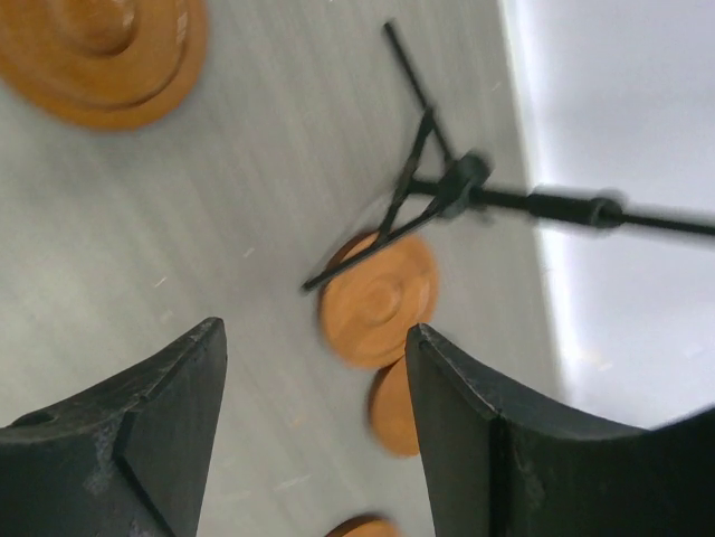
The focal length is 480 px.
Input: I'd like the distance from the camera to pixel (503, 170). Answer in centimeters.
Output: 42.3 centimeters
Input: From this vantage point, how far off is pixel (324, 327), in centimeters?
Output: 35.0 centimeters
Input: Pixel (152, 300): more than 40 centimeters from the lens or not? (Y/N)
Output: N
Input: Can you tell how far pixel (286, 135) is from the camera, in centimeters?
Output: 30.2 centimeters
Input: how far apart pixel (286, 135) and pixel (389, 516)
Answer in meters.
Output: 0.357 meters
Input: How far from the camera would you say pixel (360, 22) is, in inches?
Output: 12.3 inches
